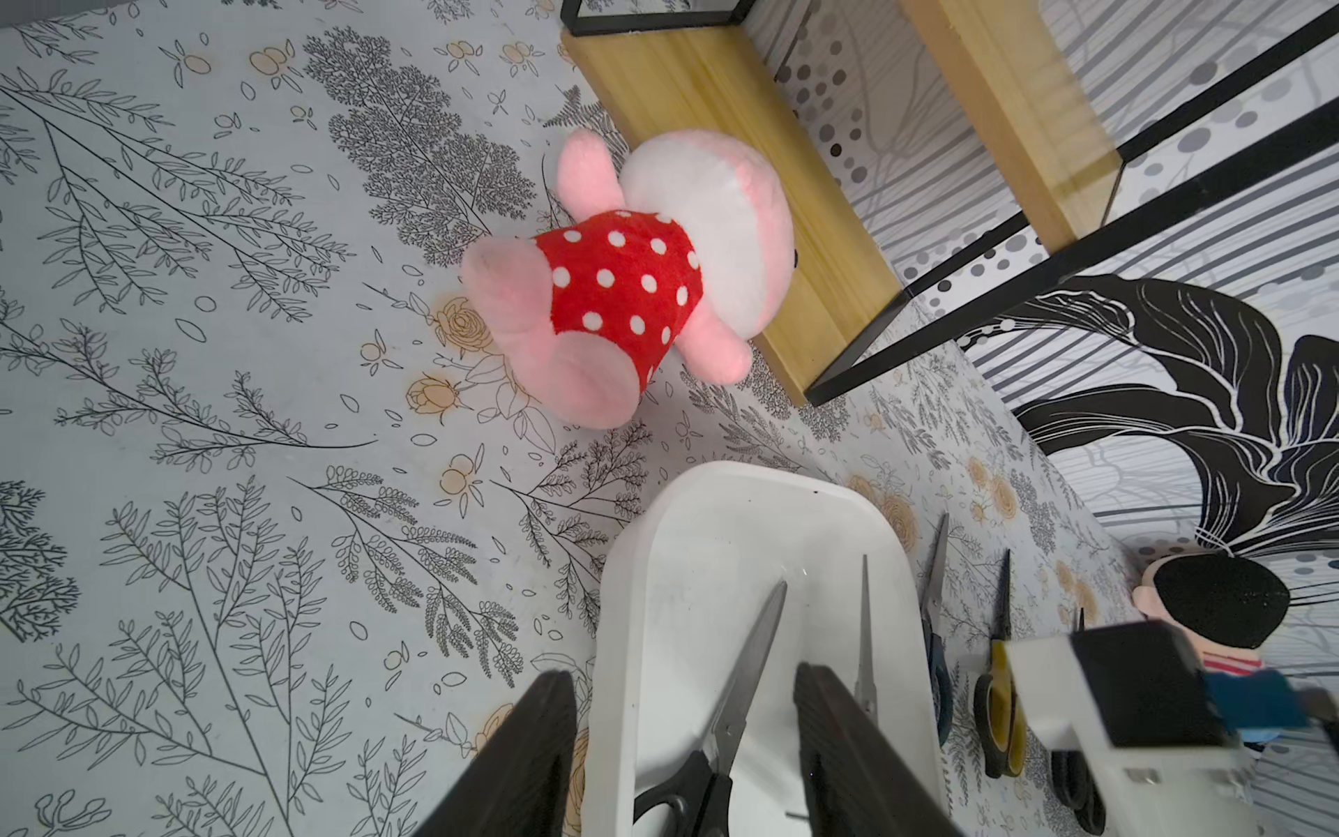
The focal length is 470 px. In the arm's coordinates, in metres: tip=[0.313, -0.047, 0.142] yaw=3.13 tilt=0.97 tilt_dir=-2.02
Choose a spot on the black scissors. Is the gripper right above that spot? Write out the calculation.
Black scissors: pixel (694, 792)
Going straight down, the gripper lands at: (515, 654)
Offset right in the image ≈ 0.083 m
Offset up in the image ≈ -0.055 m
Image right, in the arm's axes = (cos(yaw), sin(yaw)) = (cos(3.13), sin(3.13)) = (-1.000, 0.012)
Image up, in the arm's axes = (-sin(yaw), cos(yaw)) = (-0.012, -1.000)
Move = offset right × image right + offset up × image up = 0.083 × (-1.000, 0.012) + (-0.055) × (-0.012, -1.000) = (-0.082, 0.056) m
Target = tip + move = (0.313, -0.047) + (-0.082, 0.056) = (0.231, 0.009) m
Length of the move = √((-0.082)² + 0.056²) = 0.099 m
Lined up (within 0.02 m)? 0.099 ≥ 0.02, so no
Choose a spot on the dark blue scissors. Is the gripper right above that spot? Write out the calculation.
Dark blue scissors: pixel (941, 550)
Going straight down, the gripper lands at: (515, 654)
Offset right in the image ≈ 0.312 m
Offset up in the image ≈ 0.060 m
Image right, in the arm's axes = (cos(yaw), sin(yaw)) = (cos(3.13), sin(3.13)) = (-1.000, 0.012)
Image up, in the arm's axes = (-sin(yaw), cos(yaw)) = (-0.012, -1.000)
Move = offset right × image right + offset up × image up = 0.312 × (-1.000, 0.012) + 0.060 × (-0.012, -1.000) = (-0.313, -0.056) m
Target = tip + move = (0.313, -0.047) + (-0.313, -0.056) = (0.000, -0.103) m
Length of the move = √((-0.313)² + (-0.056)²) = 0.318 m
Lined up (within 0.02 m)? 0.318 ≥ 0.02, so no
